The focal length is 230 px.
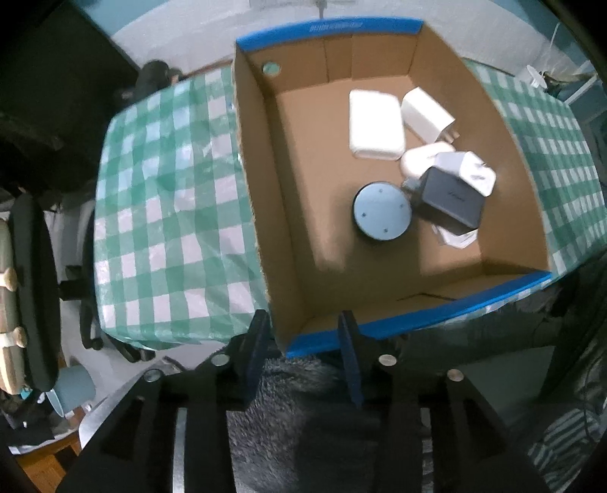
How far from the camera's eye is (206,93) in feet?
0.88

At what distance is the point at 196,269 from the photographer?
0.26 m

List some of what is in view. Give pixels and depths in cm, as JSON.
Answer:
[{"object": "black adapter", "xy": [449, 198], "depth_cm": 17.1}, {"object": "white cube plug", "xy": [468, 174], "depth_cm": 16.1}, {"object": "checked tablecloth", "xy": [167, 212], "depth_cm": 27.2}, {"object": "round grey puck", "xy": [381, 215], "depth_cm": 20.7}, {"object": "white charger", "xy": [426, 111], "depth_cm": 18.9}, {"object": "white flat pack", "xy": [376, 127], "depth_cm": 21.7}]

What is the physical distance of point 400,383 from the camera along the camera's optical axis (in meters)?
0.06

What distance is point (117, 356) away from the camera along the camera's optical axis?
0.61 m

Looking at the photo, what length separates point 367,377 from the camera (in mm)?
69

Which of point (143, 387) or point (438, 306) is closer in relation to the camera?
point (143, 387)

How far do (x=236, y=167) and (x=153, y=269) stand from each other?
17.6 centimetres

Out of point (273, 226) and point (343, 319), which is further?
point (273, 226)

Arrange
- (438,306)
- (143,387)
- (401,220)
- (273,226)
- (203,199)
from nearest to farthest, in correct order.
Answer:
(143,387)
(438,306)
(273,226)
(401,220)
(203,199)

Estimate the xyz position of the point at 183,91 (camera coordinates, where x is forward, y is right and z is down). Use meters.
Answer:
(0.266, -0.187, -0.259)

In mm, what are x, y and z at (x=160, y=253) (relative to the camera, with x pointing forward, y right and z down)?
(269, -188, -2)

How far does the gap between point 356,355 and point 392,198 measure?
17.0 centimetres

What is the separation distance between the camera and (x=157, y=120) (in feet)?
0.90

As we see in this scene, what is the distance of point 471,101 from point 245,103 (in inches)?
8.73

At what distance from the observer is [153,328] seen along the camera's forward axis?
25.3 cm

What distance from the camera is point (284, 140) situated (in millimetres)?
254

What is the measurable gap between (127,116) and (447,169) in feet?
1.64
